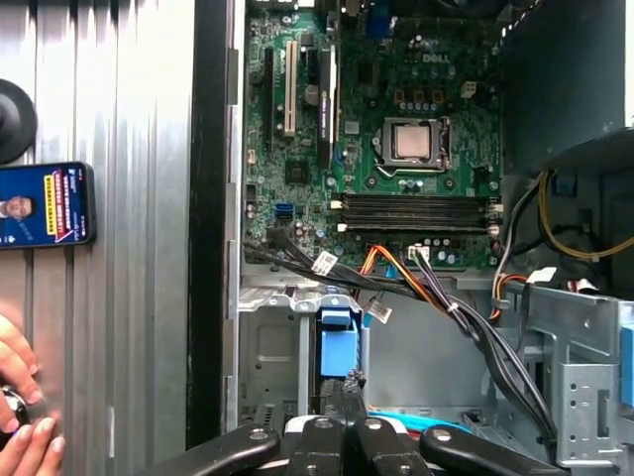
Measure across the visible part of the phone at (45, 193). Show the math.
Actual size ≈ 7.9 cm
Edges: (44, 163), (49, 246)
Apparent size = √((49 − 44)² + (246 − 163)²) = 83 px
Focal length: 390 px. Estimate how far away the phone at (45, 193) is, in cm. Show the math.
Distance from the camera = focal length × actual size / apparent size = 390 × 7.9 / 83 = 37.1 cm
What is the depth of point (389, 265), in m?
0.338
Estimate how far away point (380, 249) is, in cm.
34.0
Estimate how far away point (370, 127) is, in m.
0.374
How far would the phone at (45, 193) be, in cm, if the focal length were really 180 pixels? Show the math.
Distance from the camera = focal length × actual size / apparent size = 180 × 7.9 / 83 = 17.1 cm
